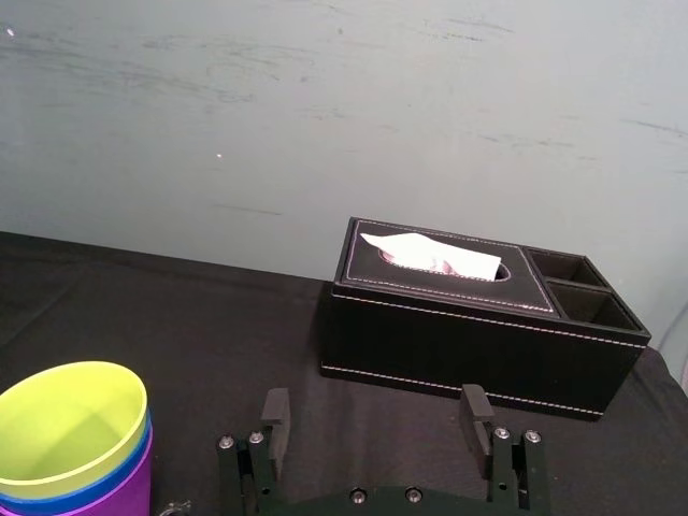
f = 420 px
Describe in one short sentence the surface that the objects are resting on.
The objects rest on a surface covered with black cloth.
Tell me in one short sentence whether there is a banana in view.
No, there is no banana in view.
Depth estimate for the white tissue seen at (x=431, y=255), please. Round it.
Looks like 36 centimeters.
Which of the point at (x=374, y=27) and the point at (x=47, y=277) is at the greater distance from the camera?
That's the point at (x=374, y=27).
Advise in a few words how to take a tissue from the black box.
Pinch it and pull gently upward.
